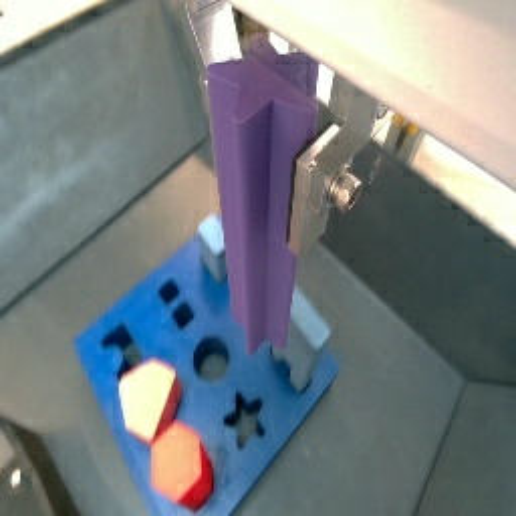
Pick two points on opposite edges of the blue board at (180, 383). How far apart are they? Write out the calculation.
Real span ≈ 23.9 cm
Endpoints: (103, 316), (270, 461)
Span in the image = √((270 - 103)² + (461 - 316)²) = 221 px
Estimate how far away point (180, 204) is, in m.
0.531
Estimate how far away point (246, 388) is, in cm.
35.9
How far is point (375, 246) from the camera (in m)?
0.431
